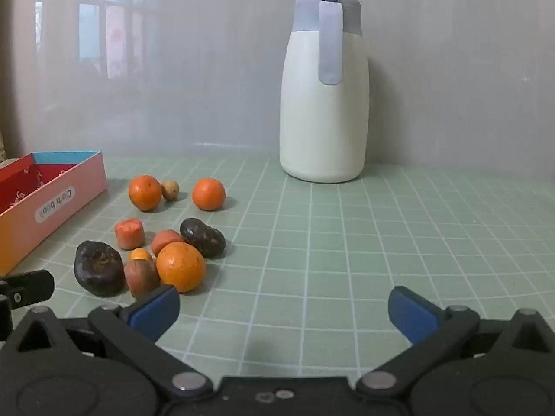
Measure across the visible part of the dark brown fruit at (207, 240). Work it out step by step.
Physical size ≈ 4.4 cm
Opposite edges: (184, 220), (221, 252)
Size in the image = √((221 - 184)² + (252 - 220)²) = 49 px
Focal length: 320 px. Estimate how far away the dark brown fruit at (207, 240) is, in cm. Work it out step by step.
Distance from the camera = focal length · physical size / size in the image = 320 · 4.4 / 49 = 28.7 cm
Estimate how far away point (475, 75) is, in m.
0.458
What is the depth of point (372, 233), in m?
0.328
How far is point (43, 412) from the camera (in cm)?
3.6
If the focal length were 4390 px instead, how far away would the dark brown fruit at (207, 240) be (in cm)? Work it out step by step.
Distance from the camera = focal length · physical size / size in the image = 4390 · 4.4 / 49 = 394.2 cm
